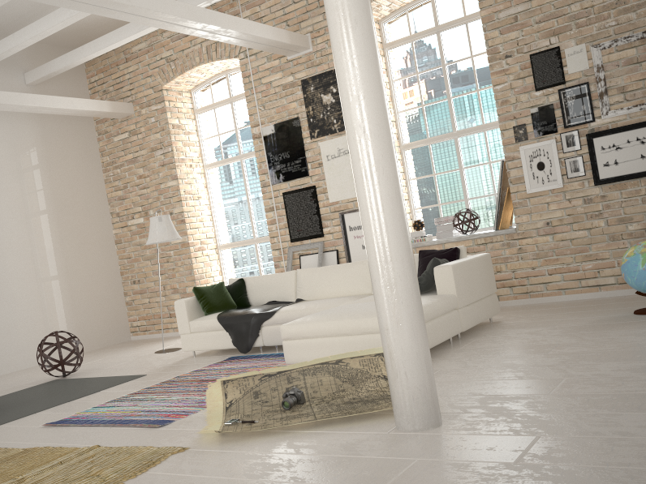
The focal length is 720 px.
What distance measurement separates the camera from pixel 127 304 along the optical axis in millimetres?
11372

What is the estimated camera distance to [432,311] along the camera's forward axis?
19.6 feet

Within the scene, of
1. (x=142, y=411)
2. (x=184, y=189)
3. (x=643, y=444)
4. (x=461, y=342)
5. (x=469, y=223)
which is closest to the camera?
(x=643, y=444)

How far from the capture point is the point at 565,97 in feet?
26.0

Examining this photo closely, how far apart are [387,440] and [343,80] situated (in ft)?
6.13

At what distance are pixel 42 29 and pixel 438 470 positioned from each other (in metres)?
7.35

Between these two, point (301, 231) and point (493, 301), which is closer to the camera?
point (493, 301)

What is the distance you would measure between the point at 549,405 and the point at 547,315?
336 centimetres

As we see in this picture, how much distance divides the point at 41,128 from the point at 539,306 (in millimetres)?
7296

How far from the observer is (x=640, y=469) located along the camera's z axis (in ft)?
9.53

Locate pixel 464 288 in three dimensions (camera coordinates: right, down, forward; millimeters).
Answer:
(1234, 413, 6632)

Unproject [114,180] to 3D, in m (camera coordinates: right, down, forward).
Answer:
(-3.31, -0.99, 11.27)

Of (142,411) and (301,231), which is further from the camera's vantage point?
(301,231)

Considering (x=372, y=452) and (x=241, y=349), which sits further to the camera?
(x=241, y=349)

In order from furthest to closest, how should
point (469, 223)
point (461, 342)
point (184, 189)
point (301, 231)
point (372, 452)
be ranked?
1. point (184, 189)
2. point (301, 231)
3. point (469, 223)
4. point (461, 342)
5. point (372, 452)

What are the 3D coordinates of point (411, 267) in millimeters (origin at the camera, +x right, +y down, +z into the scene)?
(448, 132, 3849)

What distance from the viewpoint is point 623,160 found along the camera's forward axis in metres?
7.73

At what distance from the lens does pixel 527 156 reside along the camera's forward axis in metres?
8.17

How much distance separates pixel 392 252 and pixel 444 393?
124cm

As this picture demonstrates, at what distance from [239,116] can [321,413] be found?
7.10m

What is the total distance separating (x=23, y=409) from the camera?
20.2 ft

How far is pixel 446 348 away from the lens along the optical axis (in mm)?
6222

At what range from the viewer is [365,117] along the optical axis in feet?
12.5
